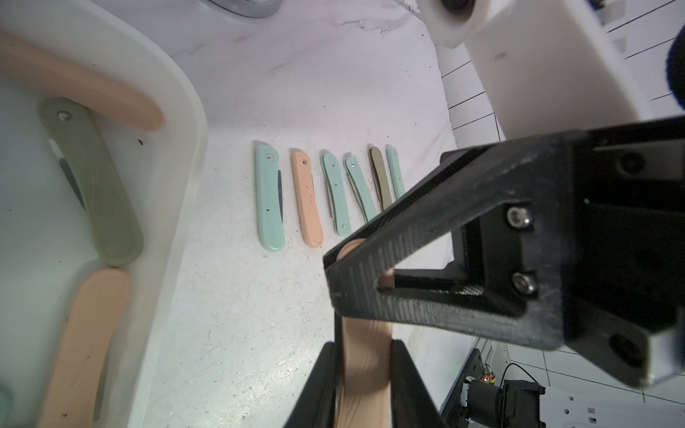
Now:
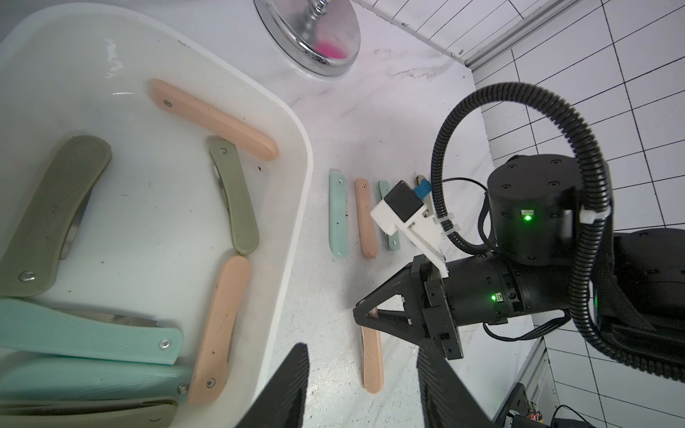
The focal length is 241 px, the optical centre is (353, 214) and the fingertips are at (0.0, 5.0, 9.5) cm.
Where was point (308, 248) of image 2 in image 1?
[228, 244]
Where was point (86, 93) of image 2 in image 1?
out of view
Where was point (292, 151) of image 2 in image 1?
[179, 112]
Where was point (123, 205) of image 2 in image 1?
out of view
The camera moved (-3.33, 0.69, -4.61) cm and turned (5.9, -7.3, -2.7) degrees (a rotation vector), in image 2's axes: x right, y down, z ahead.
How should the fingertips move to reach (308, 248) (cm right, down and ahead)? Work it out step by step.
Match in image 1: (228, 244)
Lens distortion: small
Corrected for the turn = (228, 244) rotated by (-5.9, 7.3, 2.7) degrees = (261, 262)
Disparity in x = 261 - 308 = -47 px
Pixels from centre = 261 - 353 = -92 px
Depth = (focal length × move right - pixels from centre × move ahead) / disparity = (241 × (-3.33) - (-92) × (-4.61)) / (-47) = (-802.53 - 424.12) / (-47) = -1226.65 / (-47) = 26.1 cm
Right of the camera ≈ -4.9 cm
Down from the camera ≈ 3.5 cm
Offset = (right, down, depth) - fingertips = (-4.9, 3.5, 26.1) - (0.0, 5.0, 9.5) = (-4.9, -1.5, 16.6) cm
Between the fingers? no
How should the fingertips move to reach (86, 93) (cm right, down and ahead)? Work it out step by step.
Match in image 1: out of view, so can't triangulate
Estimated depth ≈ 16.1 cm
Right of the camera ≈ -18.0 cm
Down from the camera ≈ -7.6 cm
Offset = (right, down, depth) - fingertips = (-18.0, -7.6, 16.1) - (0.0, 5.0, 9.5) = (-18.0, -12.6, 6.6) cm
Between the fingers? no
